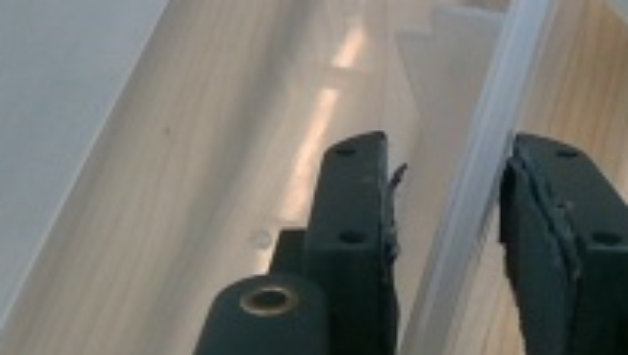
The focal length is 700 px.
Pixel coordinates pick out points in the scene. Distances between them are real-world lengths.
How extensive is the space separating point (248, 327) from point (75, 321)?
159 millimetres

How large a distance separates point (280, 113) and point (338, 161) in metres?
0.12

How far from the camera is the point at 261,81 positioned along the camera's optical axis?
231 mm

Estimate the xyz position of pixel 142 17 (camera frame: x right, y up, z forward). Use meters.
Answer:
(-0.059, 0.056, 0.256)

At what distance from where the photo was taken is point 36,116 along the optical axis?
250mm

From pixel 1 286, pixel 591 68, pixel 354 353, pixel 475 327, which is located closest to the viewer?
pixel 354 353

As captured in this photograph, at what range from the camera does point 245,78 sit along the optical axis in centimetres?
23.4

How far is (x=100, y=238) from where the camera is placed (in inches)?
8.80

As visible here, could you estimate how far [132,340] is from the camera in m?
0.21

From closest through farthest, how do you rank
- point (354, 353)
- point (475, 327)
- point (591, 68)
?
point (354, 353) → point (475, 327) → point (591, 68)

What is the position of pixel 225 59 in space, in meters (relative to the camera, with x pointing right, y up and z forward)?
(-0.028, 0.039, 0.239)

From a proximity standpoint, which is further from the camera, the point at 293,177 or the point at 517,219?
the point at 293,177

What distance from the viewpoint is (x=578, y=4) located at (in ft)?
0.69

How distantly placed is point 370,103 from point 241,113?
0.04 meters

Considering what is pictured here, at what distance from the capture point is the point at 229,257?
0.21 metres

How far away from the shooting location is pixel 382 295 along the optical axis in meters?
0.08

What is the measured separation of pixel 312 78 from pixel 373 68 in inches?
0.78

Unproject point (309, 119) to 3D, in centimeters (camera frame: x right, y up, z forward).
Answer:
(-0.1, 1.8, 22.0)

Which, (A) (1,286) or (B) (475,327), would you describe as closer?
(B) (475,327)

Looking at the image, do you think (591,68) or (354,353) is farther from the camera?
(591,68)

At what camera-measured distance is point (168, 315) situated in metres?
0.21
